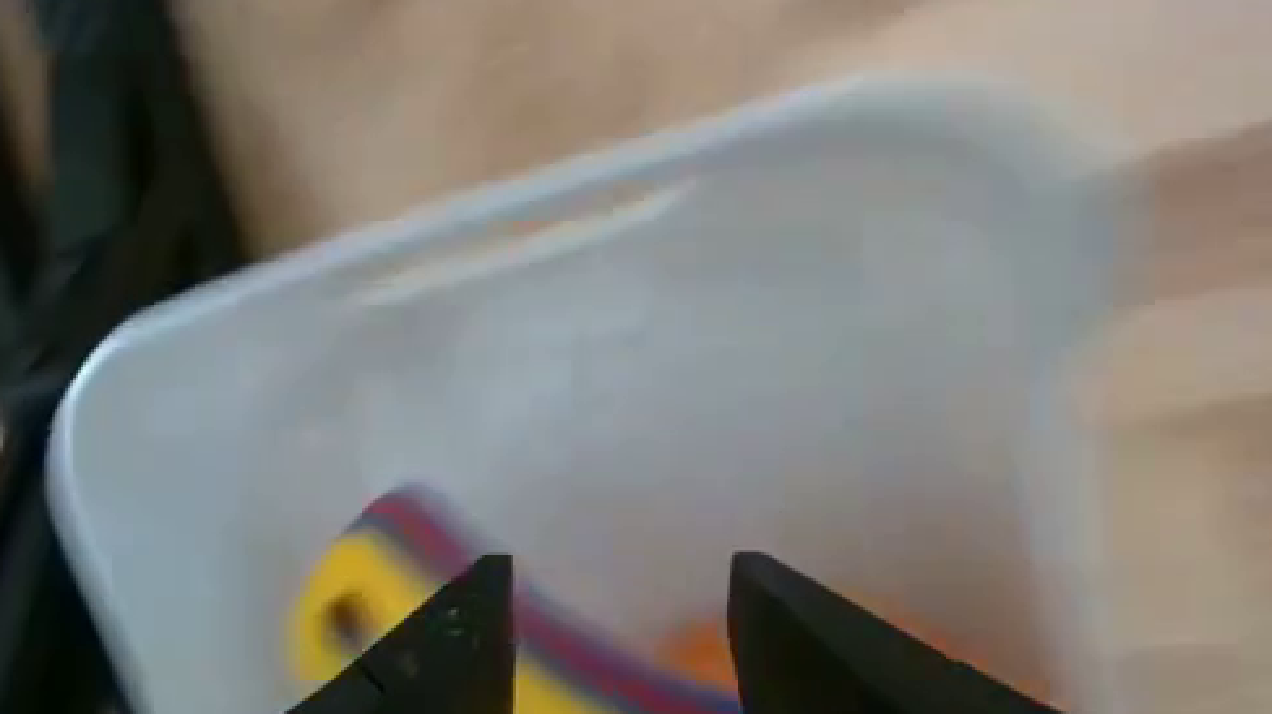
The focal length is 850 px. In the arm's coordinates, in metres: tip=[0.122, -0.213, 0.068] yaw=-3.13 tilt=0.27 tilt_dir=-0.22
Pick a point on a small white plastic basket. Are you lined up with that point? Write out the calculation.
Small white plastic basket: at (699, 350)
Going straight down, the gripper lands at: (680, 438)
Error right in the picture ≈ 0.003 m
Error up in the picture ≈ 0.019 m
Picture right, in the arm's axes = (cos(yaw), sin(yaw)) = (cos(-3.13), sin(-3.13)) = (-1.000, -0.012)
Picture up, in the arm's axes = (-sin(yaw), cos(yaw)) = (0.012, -1.000)
Move = error right × picture right + error up × picture up = 0.003 × (-1.000, -0.012) + 0.019 × (0.012, -1.000) = (-0.003, -0.019) m
Goal = tip + move = (0.122, -0.213) + (-0.003, -0.019) = (0.119, -0.232) m
Length of the move = √((-0.003)² + (-0.019)²) = 0.019 m
Lined up (within 0.02 m)? 0.019 < 0.02, so yes
